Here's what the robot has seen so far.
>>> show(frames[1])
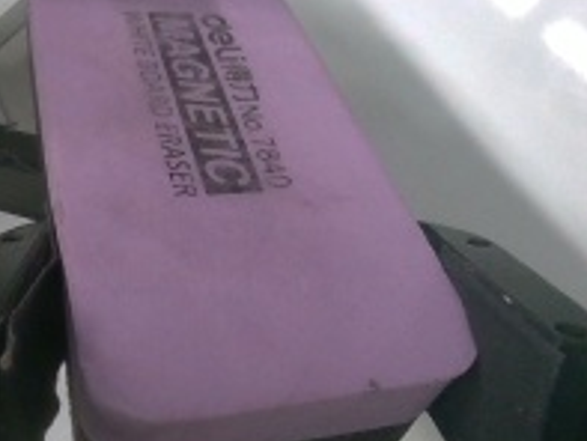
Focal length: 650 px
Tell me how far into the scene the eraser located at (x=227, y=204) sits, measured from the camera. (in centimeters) approx. 8.8 cm
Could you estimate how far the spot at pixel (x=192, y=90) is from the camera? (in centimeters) approx. 10.0 cm
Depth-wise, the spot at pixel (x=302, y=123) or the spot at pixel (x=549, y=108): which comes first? the spot at pixel (x=302, y=123)
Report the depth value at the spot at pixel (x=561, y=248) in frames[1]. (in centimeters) approx. 16.5 cm
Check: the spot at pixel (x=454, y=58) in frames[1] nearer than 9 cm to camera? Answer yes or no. no
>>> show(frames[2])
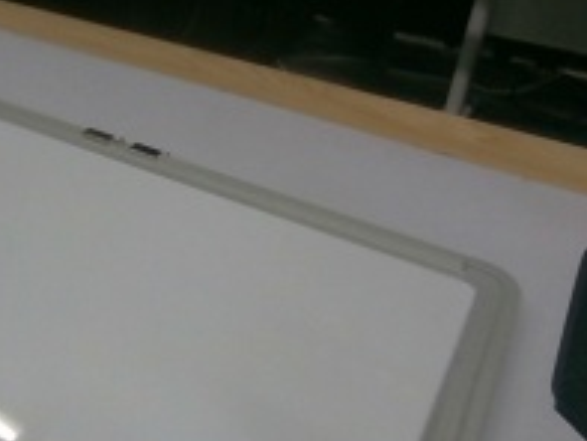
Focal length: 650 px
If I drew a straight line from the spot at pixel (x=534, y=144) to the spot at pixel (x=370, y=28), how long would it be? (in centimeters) approx. 146.6 cm
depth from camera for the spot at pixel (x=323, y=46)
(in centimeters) approx. 202.2 cm
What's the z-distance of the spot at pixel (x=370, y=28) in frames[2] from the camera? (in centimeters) approx. 186.2 cm
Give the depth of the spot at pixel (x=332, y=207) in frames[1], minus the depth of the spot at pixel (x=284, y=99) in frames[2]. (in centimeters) -40.0 cm
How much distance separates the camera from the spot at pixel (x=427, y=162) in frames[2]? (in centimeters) approx. 40.0 cm
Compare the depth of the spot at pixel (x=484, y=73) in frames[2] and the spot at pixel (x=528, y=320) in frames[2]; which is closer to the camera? the spot at pixel (x=528, y=320) in frames[2]
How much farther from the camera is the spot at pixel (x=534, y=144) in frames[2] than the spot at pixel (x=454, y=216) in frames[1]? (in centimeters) 30.1 cm
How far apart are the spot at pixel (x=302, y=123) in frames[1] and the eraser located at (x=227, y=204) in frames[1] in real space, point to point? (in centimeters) approx. 2.1 cm
